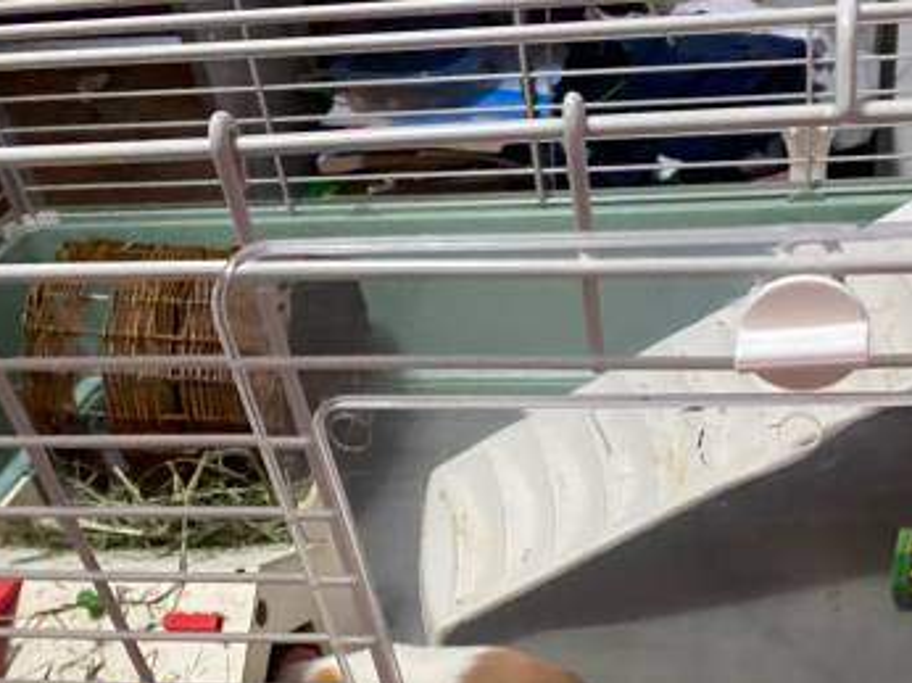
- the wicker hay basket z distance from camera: 1.54 m.
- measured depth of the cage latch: 0.92 m.
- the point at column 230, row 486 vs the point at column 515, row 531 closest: The point at column 515, row 531.
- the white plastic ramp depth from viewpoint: 1.34 m.
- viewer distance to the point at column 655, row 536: 1.33 m.
